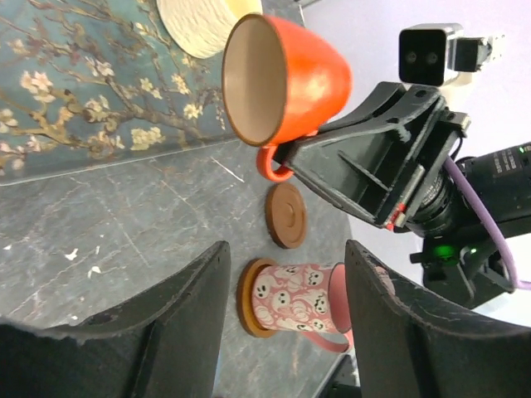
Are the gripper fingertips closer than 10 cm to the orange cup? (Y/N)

Y

